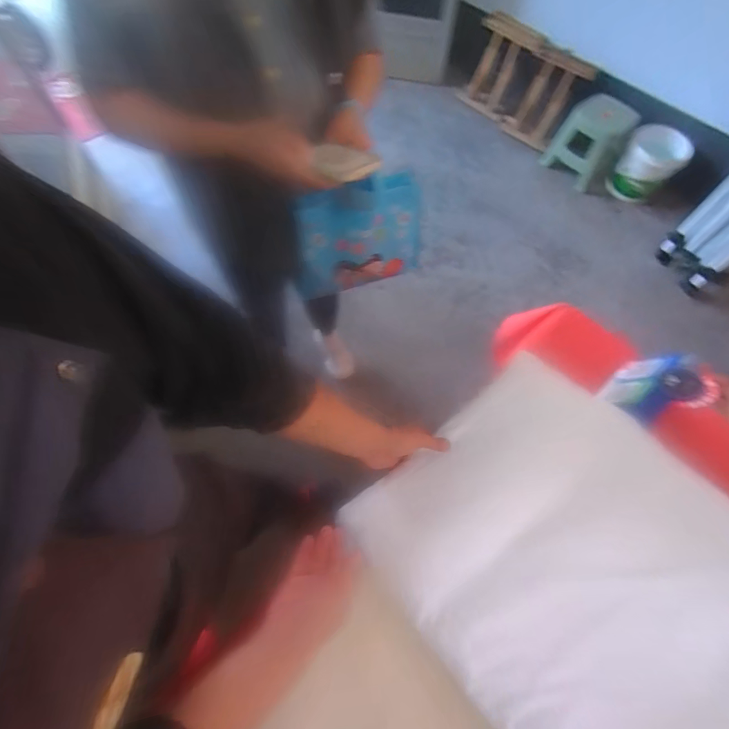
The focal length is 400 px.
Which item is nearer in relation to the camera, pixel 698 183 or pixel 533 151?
pixel 698 183

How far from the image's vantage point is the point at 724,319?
1874 millimetres

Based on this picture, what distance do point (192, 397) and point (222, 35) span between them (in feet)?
2.38

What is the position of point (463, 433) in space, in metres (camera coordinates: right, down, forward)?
(0.176, 0.123, 0.713)

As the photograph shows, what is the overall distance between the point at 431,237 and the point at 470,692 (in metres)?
1.89

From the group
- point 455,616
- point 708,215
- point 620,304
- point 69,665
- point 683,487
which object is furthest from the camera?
point 620,304

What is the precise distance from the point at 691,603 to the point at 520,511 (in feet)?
0.80

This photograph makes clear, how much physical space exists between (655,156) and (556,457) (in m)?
2.17

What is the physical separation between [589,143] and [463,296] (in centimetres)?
116.7

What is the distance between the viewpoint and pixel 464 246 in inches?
81.57

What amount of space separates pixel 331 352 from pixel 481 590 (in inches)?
49.87

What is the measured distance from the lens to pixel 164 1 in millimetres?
697

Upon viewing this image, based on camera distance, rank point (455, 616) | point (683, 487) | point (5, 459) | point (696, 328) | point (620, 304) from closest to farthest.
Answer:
1. point (5, 459)
2. point (455, 616)
3. point (683, 487)
4. point (696, 328)
5. point (620, 304)

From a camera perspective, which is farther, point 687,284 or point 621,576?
point 687,284

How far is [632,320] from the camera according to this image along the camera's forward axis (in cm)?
218.5

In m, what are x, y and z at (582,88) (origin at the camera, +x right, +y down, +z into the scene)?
(1.153, -1.464, 2.130)

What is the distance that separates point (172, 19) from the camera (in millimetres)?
728

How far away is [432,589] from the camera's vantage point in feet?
1.89

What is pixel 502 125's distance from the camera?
2.39 m

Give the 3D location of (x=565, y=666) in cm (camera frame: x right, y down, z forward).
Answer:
(26.8, 40.2, 53.5)

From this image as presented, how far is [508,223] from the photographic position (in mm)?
2180

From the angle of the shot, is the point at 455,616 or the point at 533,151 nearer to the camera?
the point at 455,616

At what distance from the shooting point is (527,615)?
55.5cm
